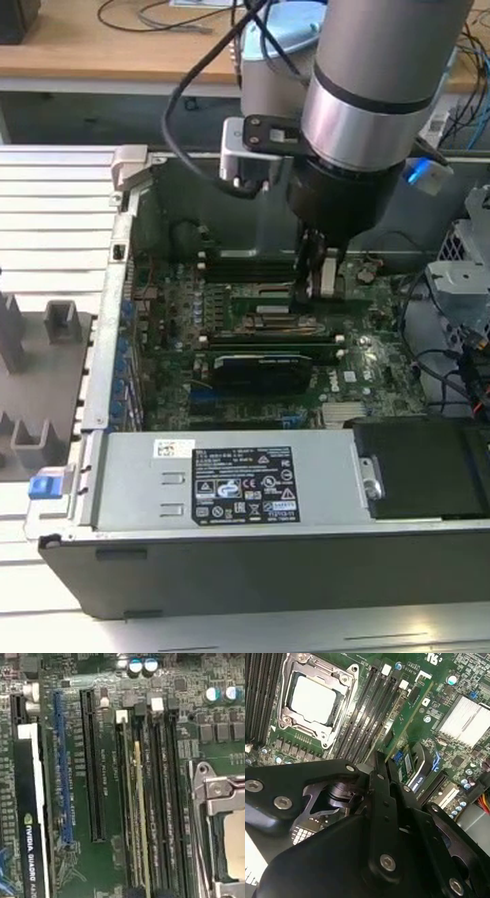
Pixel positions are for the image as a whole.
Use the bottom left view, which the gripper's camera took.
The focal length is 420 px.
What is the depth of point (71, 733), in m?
0.253
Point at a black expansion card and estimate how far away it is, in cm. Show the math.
Pixel: (32, 825)
Edges: (19, 826), (50, 824)
Size in the image = √((50 - 19)² + (826 - 824)²) = 31 px
Physical size ≈ 1.4 cm
Distance = focal length × physical size / size in the image = 420 × 1.4 / 31 = 19.0 cm
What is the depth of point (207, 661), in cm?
26.2
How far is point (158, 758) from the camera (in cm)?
25.3
